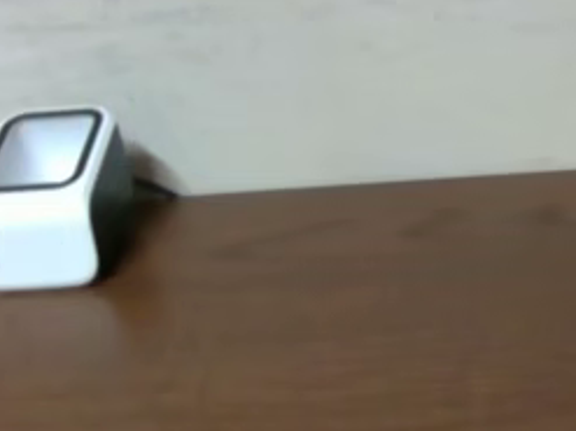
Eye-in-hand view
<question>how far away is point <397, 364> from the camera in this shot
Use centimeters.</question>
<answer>39.1 centimeters.</answer>
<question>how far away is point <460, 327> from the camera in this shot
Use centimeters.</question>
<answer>41.2 centimeters.</answer>
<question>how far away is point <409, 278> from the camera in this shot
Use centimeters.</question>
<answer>46.9 centimeters.</answer>
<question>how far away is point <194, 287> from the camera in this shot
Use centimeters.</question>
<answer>50.3 centimeters.</answer>
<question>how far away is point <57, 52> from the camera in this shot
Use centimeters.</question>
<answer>61.2 centimeters.</answer>
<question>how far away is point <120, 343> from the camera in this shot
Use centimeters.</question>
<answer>45.6 centimeters.</answer>
